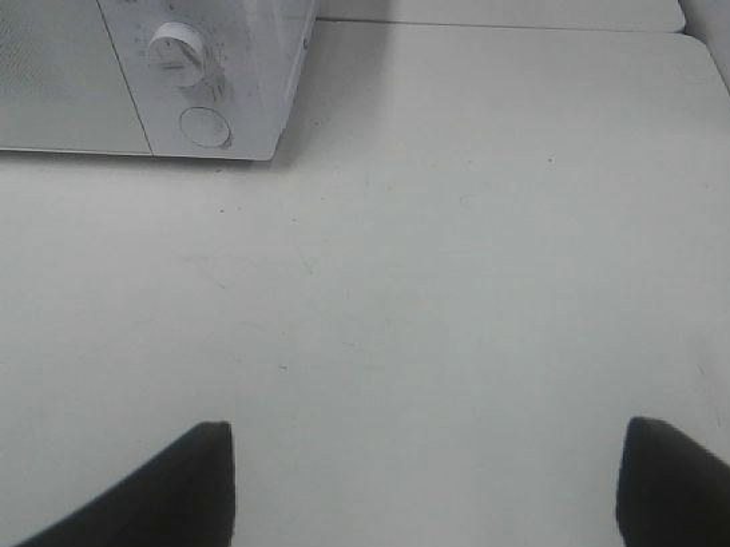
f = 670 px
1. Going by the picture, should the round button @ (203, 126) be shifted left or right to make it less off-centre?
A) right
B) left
A
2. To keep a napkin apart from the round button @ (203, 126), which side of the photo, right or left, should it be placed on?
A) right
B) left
A
